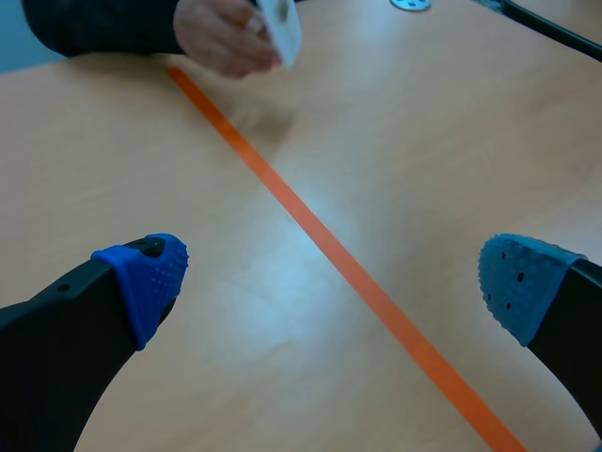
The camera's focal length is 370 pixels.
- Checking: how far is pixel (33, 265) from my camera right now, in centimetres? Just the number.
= 30.5
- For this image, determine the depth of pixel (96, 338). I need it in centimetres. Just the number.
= 7.9
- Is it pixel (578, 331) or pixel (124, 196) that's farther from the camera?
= pixel (124, 196)
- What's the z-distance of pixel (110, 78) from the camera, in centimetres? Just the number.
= 45.1
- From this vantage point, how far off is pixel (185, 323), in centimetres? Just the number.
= 28.5
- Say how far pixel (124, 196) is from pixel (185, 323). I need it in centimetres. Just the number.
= 14.7
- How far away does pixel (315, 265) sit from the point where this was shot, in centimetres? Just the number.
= 32.0
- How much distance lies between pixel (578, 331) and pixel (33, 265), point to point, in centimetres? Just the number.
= 36.4
